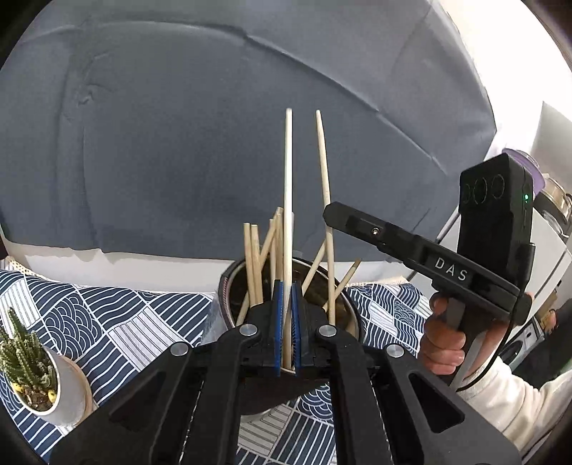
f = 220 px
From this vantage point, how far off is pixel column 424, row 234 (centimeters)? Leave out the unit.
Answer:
60.7
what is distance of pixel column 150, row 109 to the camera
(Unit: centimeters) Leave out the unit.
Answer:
16.8
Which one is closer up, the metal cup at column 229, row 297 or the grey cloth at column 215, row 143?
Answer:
metal cup
